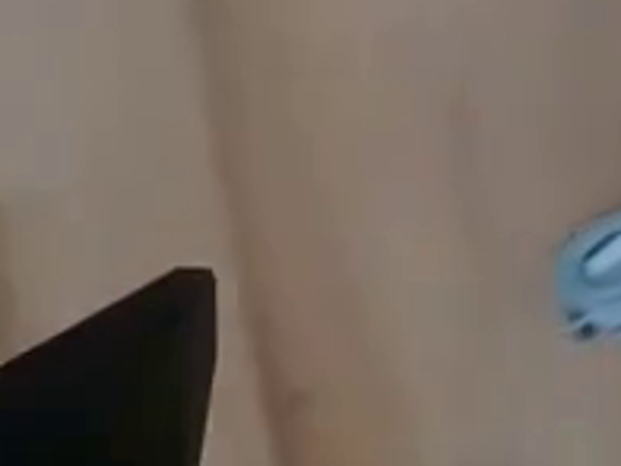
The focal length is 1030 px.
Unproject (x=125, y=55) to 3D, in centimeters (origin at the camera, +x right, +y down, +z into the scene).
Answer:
(-5.6, -5.4, 31.3)

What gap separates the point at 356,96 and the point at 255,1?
1.63 inches

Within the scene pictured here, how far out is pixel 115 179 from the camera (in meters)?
0.320

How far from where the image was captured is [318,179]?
30.9 centimetres

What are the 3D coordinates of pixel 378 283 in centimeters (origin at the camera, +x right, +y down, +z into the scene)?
(2.1, 1.5, 31.2)

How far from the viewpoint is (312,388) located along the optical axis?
321mm

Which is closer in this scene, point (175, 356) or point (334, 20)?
point (175, 356)

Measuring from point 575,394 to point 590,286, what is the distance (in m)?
0.036

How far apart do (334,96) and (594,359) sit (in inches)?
4.34

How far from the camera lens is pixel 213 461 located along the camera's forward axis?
33.0cm

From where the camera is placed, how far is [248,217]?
0.315 m

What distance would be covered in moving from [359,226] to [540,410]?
3.06 inches

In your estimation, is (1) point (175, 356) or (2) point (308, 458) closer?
(1) point (175, 356)

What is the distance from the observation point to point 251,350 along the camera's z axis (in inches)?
12.67

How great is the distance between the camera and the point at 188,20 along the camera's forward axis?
1.010ft

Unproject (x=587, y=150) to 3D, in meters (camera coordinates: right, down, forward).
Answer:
(0.081, -0.024, 0.294)

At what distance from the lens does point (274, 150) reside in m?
0.310

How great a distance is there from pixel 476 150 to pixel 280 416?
0.102 metres

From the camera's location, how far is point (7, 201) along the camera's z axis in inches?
12.87

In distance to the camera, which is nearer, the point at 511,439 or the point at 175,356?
the point at 175,356

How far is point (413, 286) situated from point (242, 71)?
8.3 cm
